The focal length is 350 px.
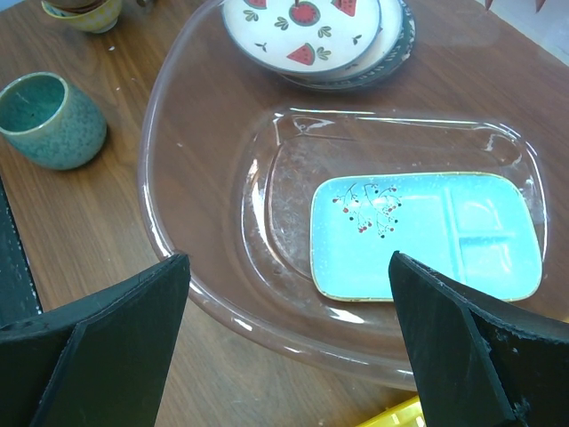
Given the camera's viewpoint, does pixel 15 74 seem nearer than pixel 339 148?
No

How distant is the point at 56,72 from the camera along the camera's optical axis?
534 mm

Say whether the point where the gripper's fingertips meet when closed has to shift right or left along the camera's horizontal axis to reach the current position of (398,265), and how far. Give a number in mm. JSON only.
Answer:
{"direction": "right", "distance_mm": 44}

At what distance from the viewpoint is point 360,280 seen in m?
0.350

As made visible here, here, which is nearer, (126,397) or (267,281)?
(126,397)

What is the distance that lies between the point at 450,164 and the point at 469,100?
0.323ft

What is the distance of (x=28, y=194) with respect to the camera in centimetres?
45.1

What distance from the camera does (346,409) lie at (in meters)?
0.322

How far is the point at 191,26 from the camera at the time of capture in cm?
30.9

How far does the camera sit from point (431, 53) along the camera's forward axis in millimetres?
473

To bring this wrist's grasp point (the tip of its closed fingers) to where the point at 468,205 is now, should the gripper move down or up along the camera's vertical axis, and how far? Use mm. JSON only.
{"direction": "up", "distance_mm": 32}

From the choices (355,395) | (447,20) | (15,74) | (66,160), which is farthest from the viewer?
(15,74)

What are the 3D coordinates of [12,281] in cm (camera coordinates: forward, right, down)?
(40.5, -32.8, 7.3)

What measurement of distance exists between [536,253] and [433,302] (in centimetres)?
29.9

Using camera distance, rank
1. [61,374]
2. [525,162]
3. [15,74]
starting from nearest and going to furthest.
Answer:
[61,374] → [525,162] → [15,74]

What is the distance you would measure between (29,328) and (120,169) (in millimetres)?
425

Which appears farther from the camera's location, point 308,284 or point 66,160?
point 66,160

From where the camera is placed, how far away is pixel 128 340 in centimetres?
9.5

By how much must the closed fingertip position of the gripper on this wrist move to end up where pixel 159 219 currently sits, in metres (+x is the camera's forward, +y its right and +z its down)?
(0.093, -0.090, -0.018)

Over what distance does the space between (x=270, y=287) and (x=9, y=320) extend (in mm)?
298

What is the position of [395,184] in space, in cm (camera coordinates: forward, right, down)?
(38.3, 11.3, -3.8)

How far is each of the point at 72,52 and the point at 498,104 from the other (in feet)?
2.058

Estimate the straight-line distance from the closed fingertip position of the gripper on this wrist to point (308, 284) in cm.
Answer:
22.8

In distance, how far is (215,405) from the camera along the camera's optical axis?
335 millimetres

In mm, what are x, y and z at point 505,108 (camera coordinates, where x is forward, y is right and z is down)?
(429, 265, -137)

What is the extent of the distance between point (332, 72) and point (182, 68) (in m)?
0.197

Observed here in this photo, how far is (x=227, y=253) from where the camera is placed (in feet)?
1.294
